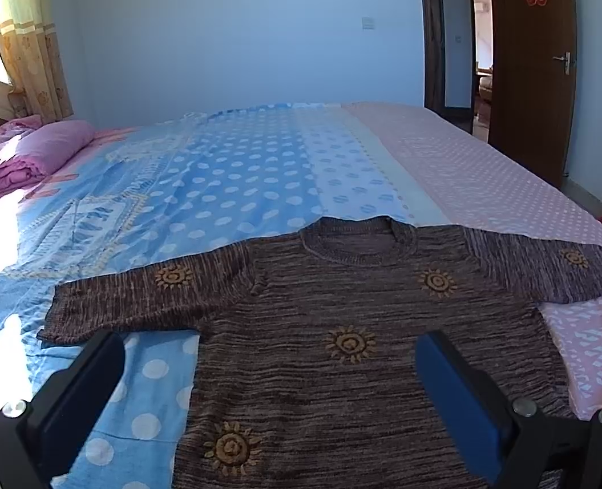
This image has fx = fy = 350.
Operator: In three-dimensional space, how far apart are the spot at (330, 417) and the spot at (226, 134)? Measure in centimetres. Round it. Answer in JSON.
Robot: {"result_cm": 105}
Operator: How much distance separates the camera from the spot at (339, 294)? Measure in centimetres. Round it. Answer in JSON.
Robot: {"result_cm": 43}
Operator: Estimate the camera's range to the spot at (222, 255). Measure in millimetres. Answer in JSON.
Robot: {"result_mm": 503}
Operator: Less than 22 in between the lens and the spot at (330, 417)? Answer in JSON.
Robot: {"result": true}
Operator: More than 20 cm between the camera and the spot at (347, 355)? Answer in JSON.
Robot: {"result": true}
